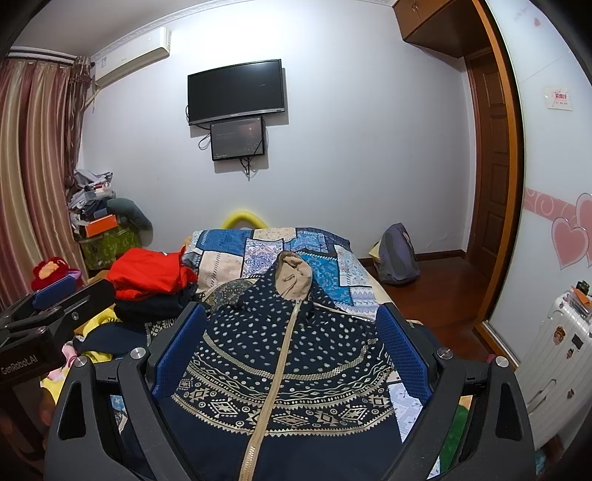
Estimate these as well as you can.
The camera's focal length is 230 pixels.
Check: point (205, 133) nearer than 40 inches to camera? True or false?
False
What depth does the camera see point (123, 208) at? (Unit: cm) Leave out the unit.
143
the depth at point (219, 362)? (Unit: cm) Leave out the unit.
38
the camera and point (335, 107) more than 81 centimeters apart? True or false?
True
